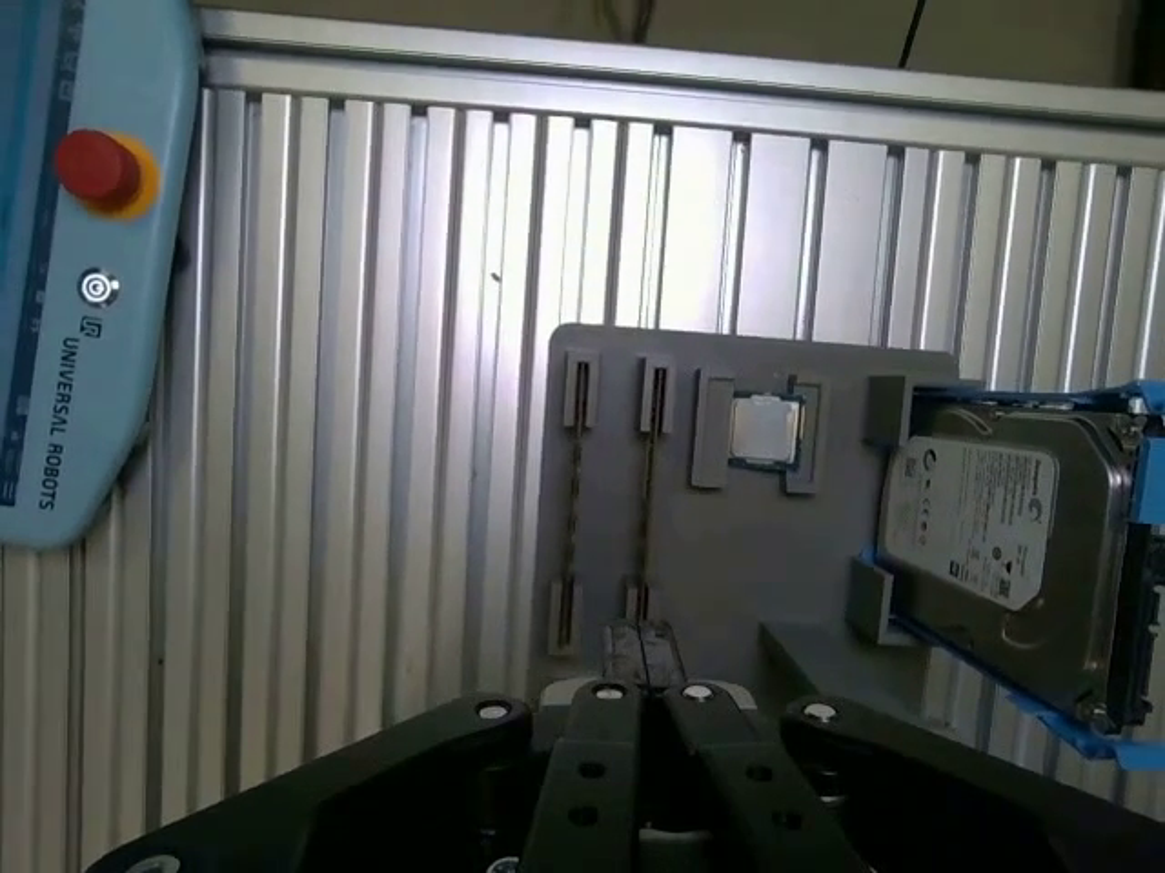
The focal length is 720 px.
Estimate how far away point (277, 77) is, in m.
0.340
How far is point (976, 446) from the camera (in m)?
0.286
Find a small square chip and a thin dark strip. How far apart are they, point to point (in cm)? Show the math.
Small square chip: pixel (765, 428), depth ~ 35.0 cm
Thin dark strip: pixel (647, 510), depth ~ 35.5 cm
Gap across the image ~ 7.0 cm
Depth gap = 35.5 - 35.0 = 0.5 cm
Straight-line distance = sqrt(gap across the image**2 + depth gap**2) = sqrt(7.0**2 + 0.5**2) = 7.0 cm
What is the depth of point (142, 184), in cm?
31.2
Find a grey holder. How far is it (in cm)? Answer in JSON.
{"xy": [729, 546], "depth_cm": 36.2}
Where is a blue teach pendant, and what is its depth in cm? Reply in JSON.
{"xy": [71, 273], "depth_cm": 31.6}
